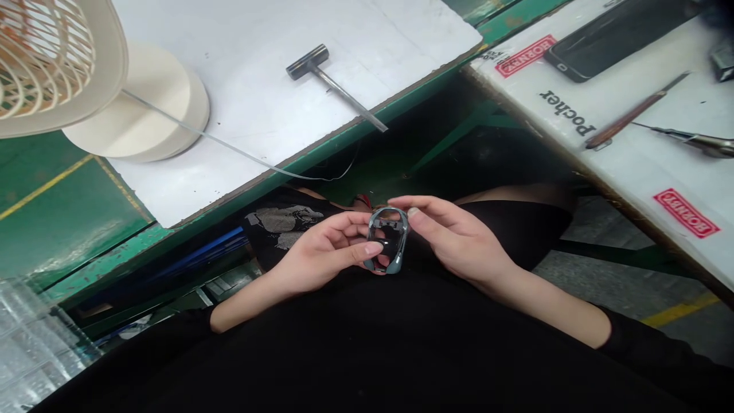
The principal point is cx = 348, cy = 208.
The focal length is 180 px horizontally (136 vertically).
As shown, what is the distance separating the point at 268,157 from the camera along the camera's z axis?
0.890 feet

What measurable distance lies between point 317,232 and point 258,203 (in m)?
0.319

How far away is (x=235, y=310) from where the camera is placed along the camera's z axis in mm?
223

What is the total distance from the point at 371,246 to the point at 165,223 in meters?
0.336

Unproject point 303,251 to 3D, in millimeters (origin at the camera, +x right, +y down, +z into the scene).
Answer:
(-50, 63, 200)

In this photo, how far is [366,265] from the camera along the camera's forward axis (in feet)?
0.711

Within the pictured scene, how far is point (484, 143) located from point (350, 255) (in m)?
1.208

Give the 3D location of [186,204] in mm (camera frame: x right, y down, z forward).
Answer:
(-259, -9, 288)

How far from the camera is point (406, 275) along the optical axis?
22.9 cm

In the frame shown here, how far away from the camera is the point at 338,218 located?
0.222m

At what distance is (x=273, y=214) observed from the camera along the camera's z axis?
0.441 metres

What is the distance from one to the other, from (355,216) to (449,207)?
4.25 inches

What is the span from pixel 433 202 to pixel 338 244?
0.137 m

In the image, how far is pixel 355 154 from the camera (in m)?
0.691

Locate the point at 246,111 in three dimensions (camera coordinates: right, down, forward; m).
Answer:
(-0.156, -0.196, 0.276)

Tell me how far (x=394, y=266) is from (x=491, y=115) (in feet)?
1.292

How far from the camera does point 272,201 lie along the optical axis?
0.462 meters

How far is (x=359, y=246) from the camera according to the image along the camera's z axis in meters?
0.195
